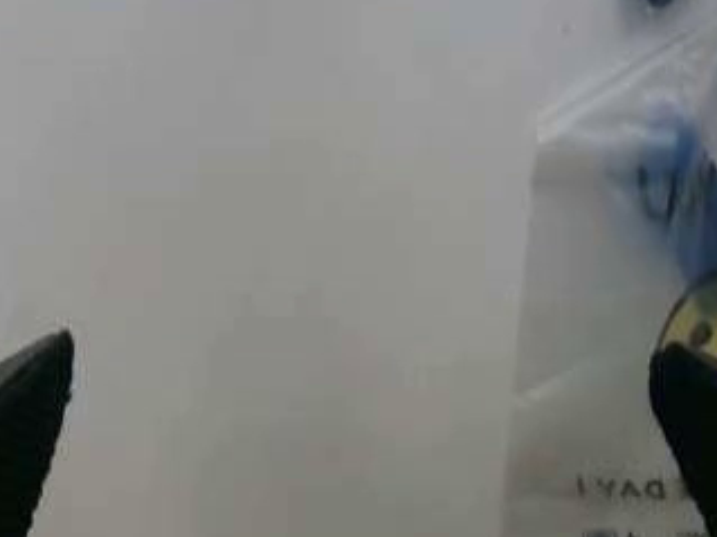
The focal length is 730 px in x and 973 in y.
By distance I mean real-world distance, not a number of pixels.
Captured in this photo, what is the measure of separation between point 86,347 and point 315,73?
0.181m

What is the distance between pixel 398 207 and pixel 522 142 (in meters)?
0.076

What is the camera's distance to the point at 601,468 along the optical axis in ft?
1.550

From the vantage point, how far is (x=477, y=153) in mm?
436

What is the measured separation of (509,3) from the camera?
0.427 meters

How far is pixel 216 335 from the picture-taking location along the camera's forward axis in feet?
1.422

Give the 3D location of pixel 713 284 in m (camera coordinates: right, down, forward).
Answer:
(0.215, 0.009, 0.464)

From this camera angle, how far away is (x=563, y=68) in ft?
1.427

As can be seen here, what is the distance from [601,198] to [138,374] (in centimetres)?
28.7

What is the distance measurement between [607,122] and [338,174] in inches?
6.20

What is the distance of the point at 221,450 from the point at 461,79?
0.218 m

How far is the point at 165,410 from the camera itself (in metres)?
0.436

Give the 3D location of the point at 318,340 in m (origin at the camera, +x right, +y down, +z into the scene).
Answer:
(-0.025, 0.033, 0.441)

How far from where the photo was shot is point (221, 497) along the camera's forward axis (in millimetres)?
447

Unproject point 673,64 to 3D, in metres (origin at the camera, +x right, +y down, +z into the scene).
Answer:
(0.178, -0.086, 0.442)

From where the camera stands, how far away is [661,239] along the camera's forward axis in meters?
0.456

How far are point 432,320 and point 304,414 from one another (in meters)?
0.089

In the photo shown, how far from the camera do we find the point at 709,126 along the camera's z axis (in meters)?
0.450
